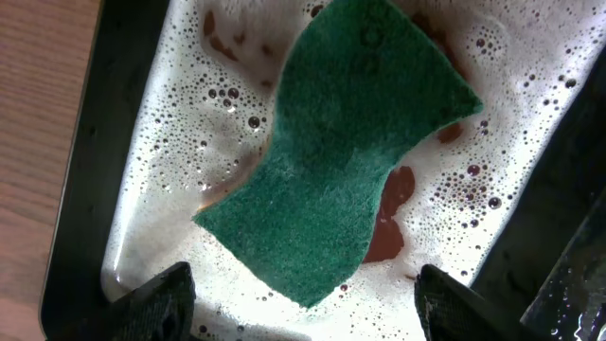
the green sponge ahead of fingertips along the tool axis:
40mm.
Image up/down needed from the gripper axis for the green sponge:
Up.
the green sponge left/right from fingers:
18mm right.
